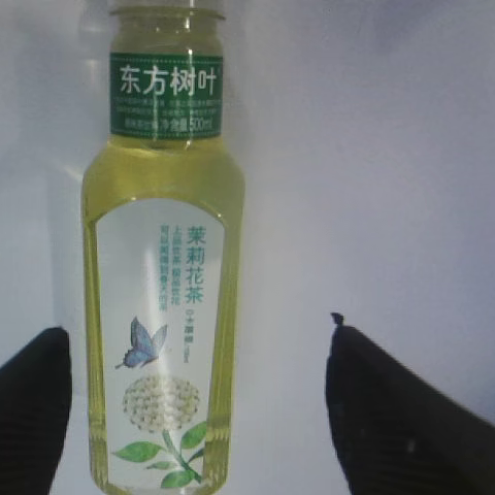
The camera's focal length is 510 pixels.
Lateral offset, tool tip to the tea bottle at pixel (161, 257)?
1.2 cm left

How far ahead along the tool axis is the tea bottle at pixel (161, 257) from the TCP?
About 5.3 cm

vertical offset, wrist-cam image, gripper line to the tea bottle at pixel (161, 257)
0.4 cm up

